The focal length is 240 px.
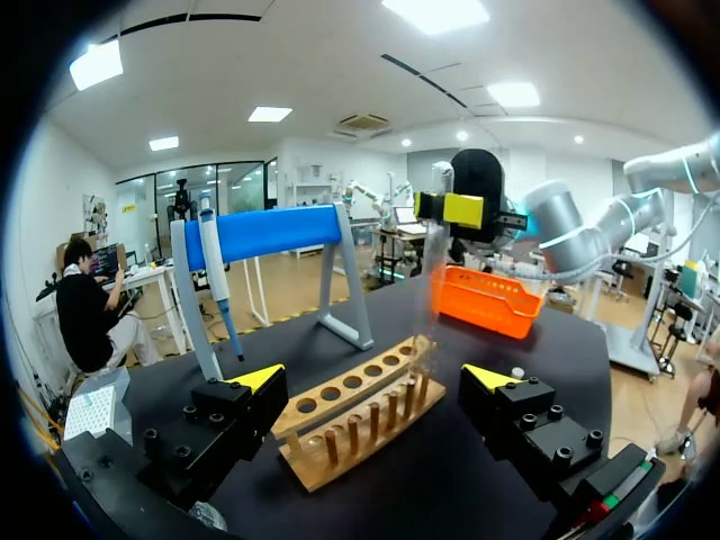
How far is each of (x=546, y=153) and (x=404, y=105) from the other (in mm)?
3062

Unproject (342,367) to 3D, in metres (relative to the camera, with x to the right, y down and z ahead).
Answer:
(-0.052, 0.150, 0.399)

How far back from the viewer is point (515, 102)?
2075 millimetres

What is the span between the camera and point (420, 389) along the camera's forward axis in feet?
0.961

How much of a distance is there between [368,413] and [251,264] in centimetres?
449.2

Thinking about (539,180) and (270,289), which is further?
(539,180)

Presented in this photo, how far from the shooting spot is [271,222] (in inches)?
13.14

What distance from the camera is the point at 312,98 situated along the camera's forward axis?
2511 mm

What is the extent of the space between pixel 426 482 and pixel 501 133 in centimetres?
485.7

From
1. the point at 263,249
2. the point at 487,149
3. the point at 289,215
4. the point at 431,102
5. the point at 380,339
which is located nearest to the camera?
the point at 263,249

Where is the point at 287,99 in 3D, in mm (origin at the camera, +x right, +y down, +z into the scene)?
(-1170, -2519, 2437)

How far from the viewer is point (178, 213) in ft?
6.904

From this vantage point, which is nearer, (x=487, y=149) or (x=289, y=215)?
(x=289, y=215)

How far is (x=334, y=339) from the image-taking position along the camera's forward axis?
48.4 cm

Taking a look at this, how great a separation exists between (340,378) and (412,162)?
254.21 inches

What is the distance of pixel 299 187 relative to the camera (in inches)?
174.52

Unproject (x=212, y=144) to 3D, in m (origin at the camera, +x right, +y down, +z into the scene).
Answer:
(-3.298, -2.831, 3.495)

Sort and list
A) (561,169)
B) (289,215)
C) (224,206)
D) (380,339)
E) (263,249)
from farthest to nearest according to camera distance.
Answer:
(224,206) > (561,169) > (380,339) > (289,215) > (263,249)

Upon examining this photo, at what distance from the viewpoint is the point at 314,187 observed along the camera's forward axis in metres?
4.618

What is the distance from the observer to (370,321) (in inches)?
21.98

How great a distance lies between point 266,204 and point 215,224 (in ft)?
19.449

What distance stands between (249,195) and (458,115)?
4.855 meters

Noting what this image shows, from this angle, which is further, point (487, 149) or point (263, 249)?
point (487, 149)
